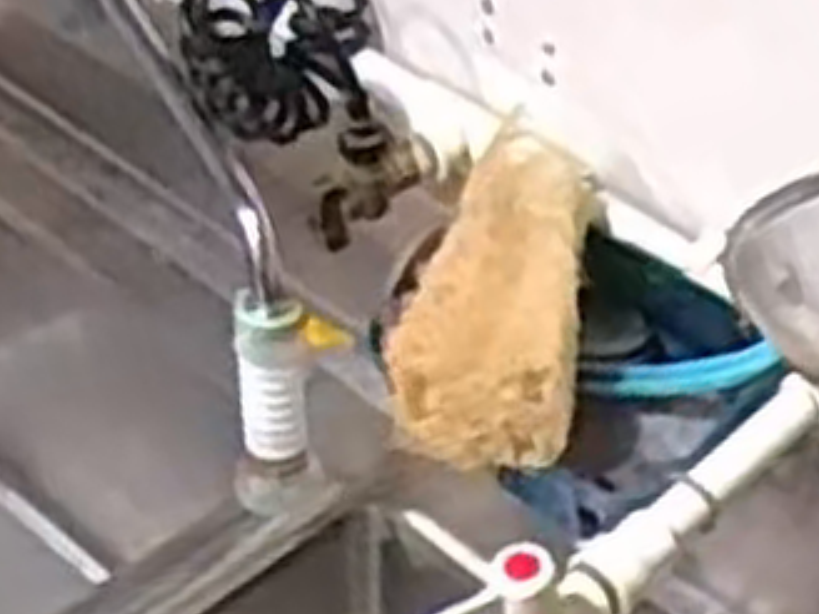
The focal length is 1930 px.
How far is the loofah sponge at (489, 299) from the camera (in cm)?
87.8
